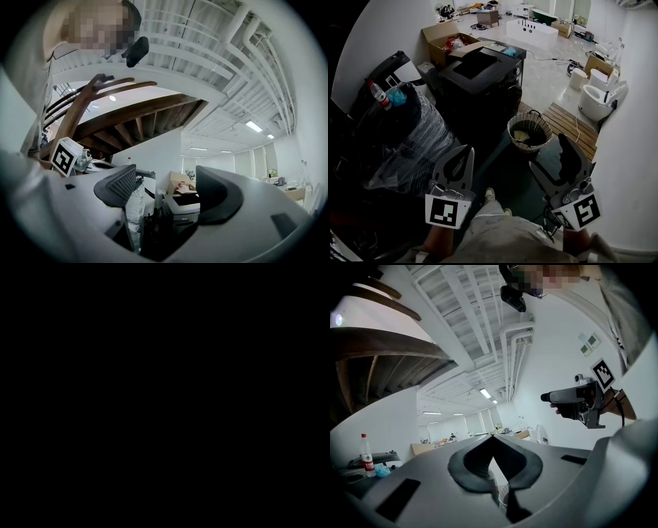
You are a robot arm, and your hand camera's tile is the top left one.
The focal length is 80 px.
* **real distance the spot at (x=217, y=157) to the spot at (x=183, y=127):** 5.64 m
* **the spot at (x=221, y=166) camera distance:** 5.04 m
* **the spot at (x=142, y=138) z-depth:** 1.91 m
